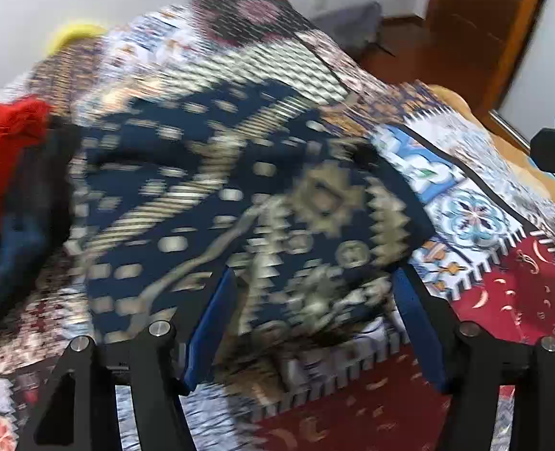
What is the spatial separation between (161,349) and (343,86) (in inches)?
18.41

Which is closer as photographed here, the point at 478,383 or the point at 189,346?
the point at 478,383

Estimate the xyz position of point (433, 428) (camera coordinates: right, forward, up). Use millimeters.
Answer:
(84, 123, -122)

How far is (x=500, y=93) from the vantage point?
33.07 inches

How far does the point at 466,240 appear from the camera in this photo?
184mm

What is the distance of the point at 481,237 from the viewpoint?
18.0 centimetres

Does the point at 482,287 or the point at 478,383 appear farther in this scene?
the point at 482,287

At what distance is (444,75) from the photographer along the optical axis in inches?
49.39

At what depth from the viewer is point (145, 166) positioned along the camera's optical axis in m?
0.179

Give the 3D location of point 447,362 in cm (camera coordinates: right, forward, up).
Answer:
(4.3, 6.3, -3.8)

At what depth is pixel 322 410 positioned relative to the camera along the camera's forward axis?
0.514ft

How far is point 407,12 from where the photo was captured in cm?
152.7

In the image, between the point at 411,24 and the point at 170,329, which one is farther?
the point at 411,24

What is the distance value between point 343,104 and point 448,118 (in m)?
0.175

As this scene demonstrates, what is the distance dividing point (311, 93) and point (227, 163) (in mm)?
313

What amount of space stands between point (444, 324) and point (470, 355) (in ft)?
0.052

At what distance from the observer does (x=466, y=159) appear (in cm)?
23.1
